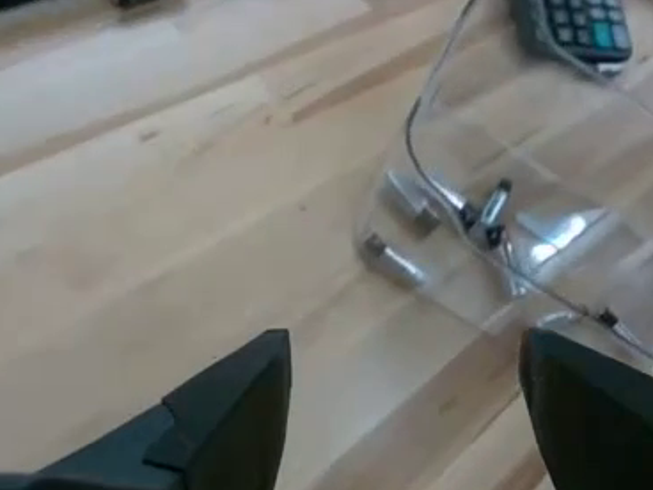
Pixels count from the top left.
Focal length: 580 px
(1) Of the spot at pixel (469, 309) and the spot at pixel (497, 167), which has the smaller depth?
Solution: The spot at pixel (469, 309).
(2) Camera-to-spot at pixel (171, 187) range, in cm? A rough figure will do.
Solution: Approx. 34 cm.
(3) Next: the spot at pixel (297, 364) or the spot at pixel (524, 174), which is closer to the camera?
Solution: The spot at pixel (297, 364).
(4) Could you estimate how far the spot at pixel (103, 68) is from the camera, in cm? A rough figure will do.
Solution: Approx. 36 cm.
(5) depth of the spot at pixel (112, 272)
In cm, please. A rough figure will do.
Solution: Approx. 31 cm.
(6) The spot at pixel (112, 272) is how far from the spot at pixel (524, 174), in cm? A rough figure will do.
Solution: Approx. 29 cm.
